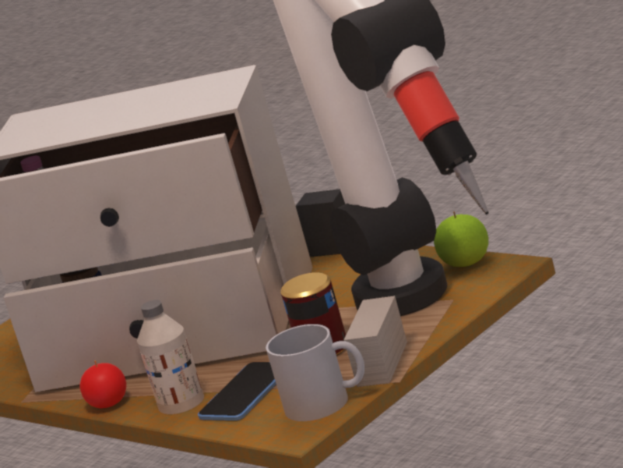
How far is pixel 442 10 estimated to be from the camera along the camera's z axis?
22.049ft

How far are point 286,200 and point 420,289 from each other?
0.295 m

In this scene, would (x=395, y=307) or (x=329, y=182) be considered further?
(x=329, y=182)

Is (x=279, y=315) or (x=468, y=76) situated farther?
(x=468, y=76)

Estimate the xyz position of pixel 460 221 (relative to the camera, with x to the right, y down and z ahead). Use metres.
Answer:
(0.223, -0.018, 3.443)

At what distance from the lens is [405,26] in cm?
311.0

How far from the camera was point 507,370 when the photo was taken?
4.478 m

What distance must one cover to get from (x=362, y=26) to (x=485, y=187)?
91.02 inches

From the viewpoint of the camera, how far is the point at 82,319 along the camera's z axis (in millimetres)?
3377

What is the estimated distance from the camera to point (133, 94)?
11.549 feet

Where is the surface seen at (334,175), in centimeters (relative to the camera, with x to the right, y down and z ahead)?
(5.7, -14.4, 570.1)

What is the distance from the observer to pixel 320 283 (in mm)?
3271

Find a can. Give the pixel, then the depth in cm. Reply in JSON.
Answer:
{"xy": [313, 304], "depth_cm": 326.0}

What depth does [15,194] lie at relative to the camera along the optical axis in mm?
3337

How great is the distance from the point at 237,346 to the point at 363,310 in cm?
22.6

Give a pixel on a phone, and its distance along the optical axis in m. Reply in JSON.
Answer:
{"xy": [241, 393], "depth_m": 3.248}

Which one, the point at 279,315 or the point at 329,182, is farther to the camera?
the point at 329,182

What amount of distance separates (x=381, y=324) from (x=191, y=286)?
316 mm

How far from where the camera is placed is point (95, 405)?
332.2cm
